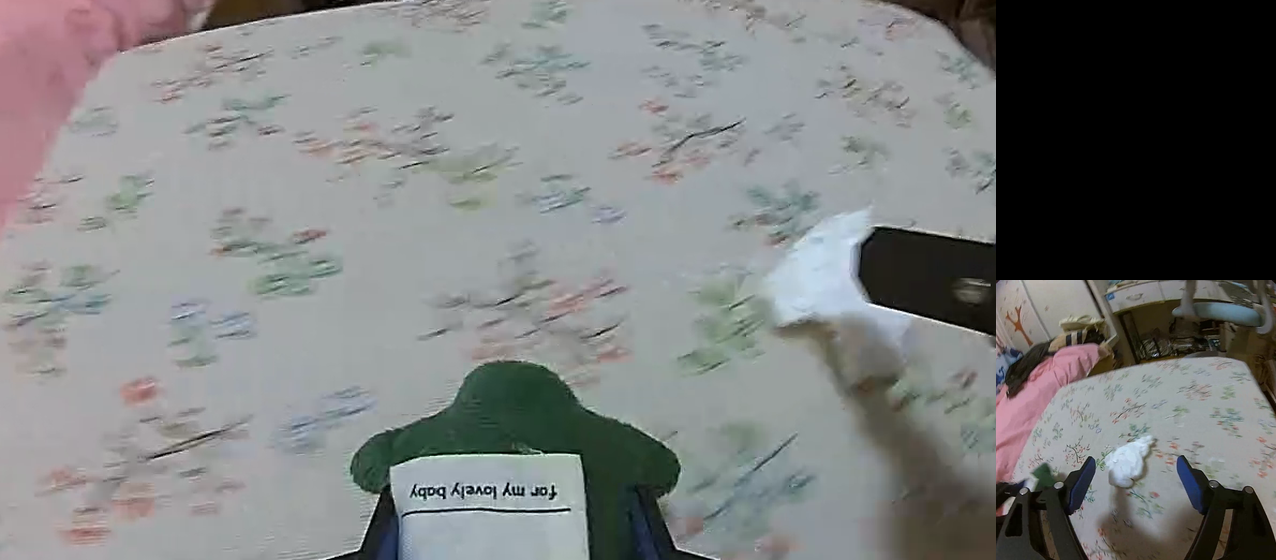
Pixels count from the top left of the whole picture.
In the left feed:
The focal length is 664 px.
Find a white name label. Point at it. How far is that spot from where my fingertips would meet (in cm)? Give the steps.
Where the fingertips would meet: at (509, 512), depth ≈ 13.1 cm
White name label: at (495, 555), depth ≈ 9.9 cm
Forward = object depth − fingertip depth = 9.9 − 13.1 = -3.2 cm
Right of the fingertips ≈ -0.2 cm
Down from the fingertips ≈ -0.2 cm
Straight-line distance = √(forward² + right² + down²) = √((-3.2)² + (-0.2)² + (-0.2)²) = 3.2 cm
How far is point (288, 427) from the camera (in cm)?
15.8
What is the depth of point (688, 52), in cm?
27.7
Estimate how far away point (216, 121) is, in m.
0.240
